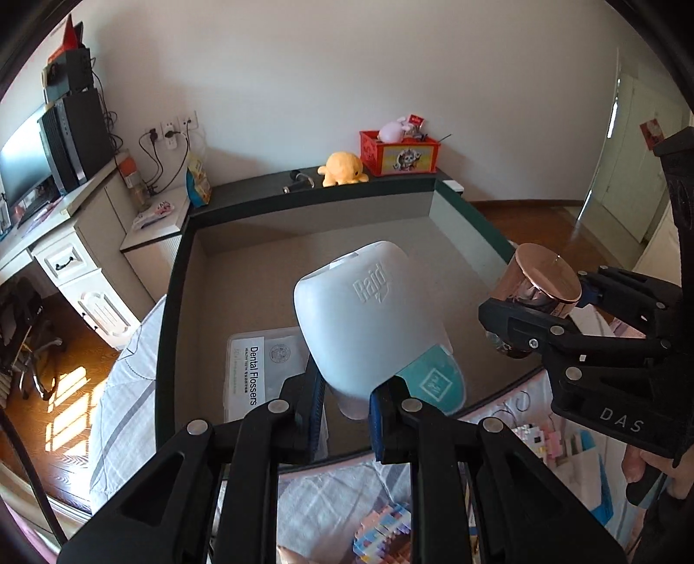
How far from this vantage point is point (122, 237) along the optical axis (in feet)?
2.55

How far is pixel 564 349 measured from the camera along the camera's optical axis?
0.08 m

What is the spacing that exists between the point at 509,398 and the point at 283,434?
18.0cm

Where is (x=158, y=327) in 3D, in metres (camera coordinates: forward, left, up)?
(0.207, 0.172, -0.039)

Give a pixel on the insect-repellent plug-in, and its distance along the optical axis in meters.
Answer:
(369, 316), 0.080 meters

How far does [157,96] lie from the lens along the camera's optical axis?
68.9 centimetres

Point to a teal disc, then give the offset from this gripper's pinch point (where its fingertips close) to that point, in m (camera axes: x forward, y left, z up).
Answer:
[438,382], offset (-0.042, -0.036, 0.000)

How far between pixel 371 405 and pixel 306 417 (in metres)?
0.02

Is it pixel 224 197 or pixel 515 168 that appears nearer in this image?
pixel 224 197

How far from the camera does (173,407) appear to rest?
0.399ft

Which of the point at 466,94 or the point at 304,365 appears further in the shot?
the point at 466,94

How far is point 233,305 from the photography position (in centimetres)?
21.7

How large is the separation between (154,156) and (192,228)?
1057 mm

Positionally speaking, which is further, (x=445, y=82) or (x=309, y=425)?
(x=445, y=82)

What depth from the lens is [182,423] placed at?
0.12m

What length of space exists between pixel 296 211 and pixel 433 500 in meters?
0.26

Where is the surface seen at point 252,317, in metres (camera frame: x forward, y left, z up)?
(0.210, 0.073, -0.026)

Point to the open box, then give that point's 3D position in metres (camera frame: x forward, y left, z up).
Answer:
[177, 277], at (0.183, 0.130, 0.006)

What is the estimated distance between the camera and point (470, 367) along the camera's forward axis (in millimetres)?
178

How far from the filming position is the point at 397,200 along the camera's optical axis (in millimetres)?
287
